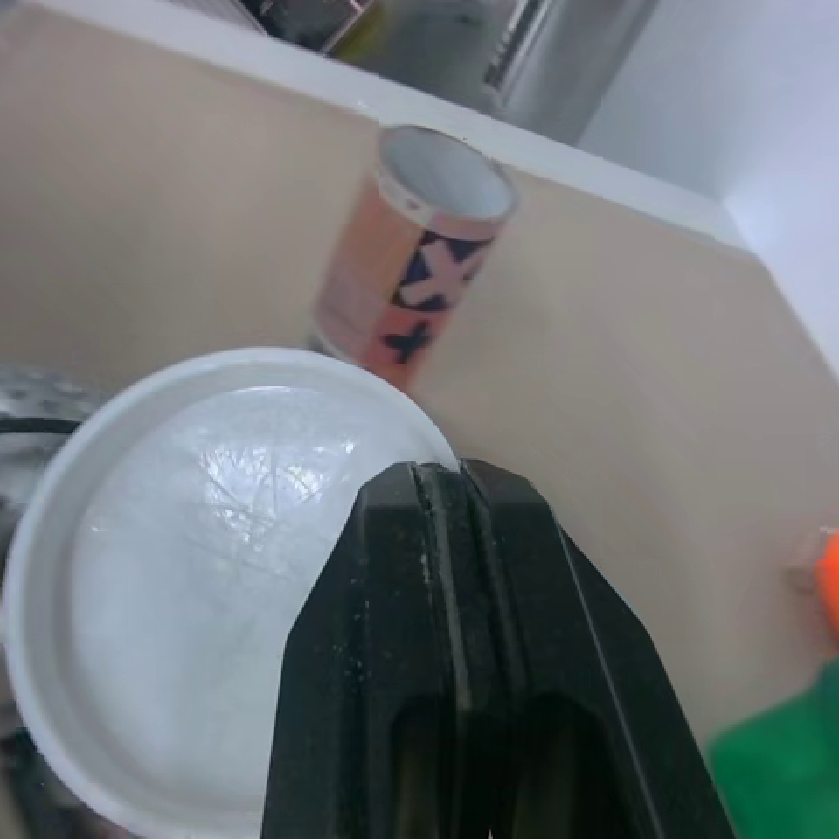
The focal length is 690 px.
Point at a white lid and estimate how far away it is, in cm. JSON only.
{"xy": [182, 523], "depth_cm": 10.4}
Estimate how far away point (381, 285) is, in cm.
30.5
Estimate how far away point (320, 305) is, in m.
0.343
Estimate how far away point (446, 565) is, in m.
0.068
